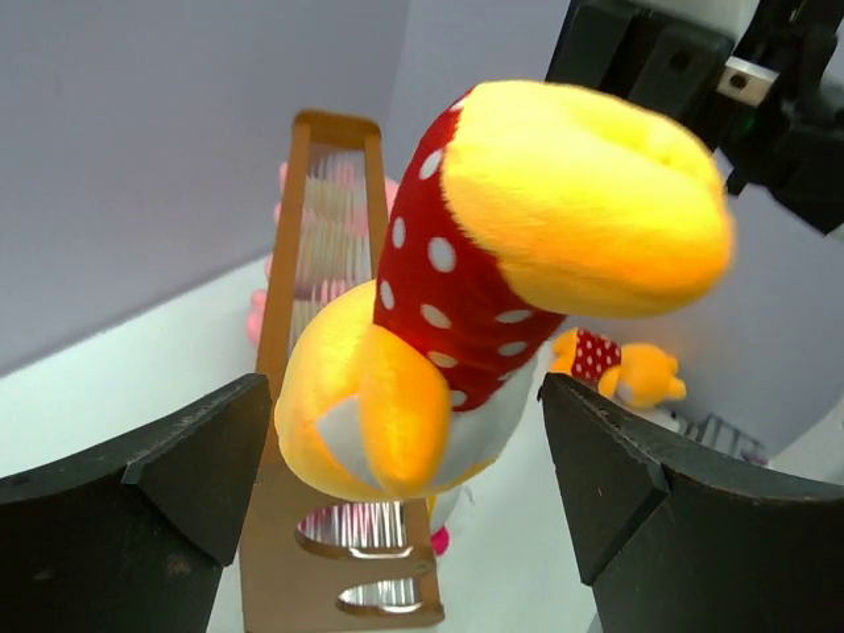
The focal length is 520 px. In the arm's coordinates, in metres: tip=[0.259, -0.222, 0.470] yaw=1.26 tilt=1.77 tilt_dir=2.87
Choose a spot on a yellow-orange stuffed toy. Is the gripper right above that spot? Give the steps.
Yellow-orange stuffed toy: pixel (551, 201)
Where the gripper would land: (405, 380)
Offset right in the image ≈ 0.018 m
Offset up in the image ≈ -0.011 m (measured in the arm's xy plane; from this camera angle, the point appears above the landing spot)
Image right, in the arm's axes = (cos(yaw), sin(yaw)) = (cos(1.26), sin(1.26)) = (0.306, 0.952)
Image up, in the arm's axes = (-sin(yaw), cos(yaw)) = (-0.952, 0.306)
Move = offset right · image right + offset up · image up = 0.018 · (0.306, 0.952) + (-0.011) · (-0.952, 0.306) = (0.016, 0.014) m
Goal = tip + move = (0.259, -0.222) + (0.016, 0.014) = (0.275, -0.208) m
Distance to move = √(0.016² + 0.014²) = 0.021 m
Lined up (within 0.02 m)? 0.021 ≥ 0.02, so no
